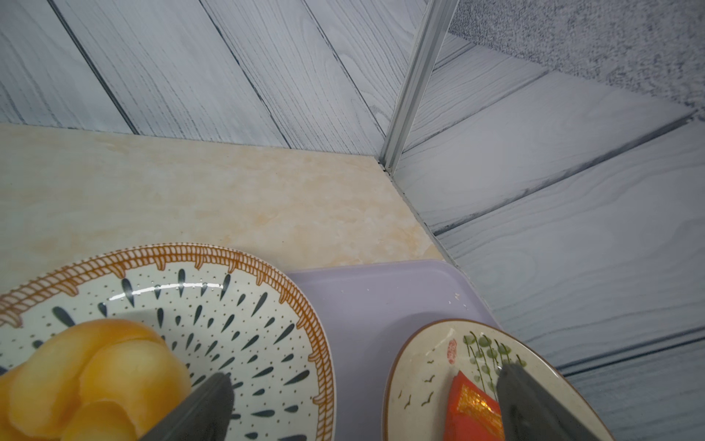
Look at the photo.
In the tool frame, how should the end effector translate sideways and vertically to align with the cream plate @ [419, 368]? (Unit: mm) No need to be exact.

50 millimeters right / 86 millimeters down

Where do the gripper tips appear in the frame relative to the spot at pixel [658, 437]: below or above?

Above

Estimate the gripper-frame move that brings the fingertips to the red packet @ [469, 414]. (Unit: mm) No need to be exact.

78 millimeters right / 91 millimeters down / 40 millimeters forward

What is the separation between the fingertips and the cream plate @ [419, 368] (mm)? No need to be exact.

Roughly 121 millimeters

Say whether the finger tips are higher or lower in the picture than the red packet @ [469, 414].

Higher

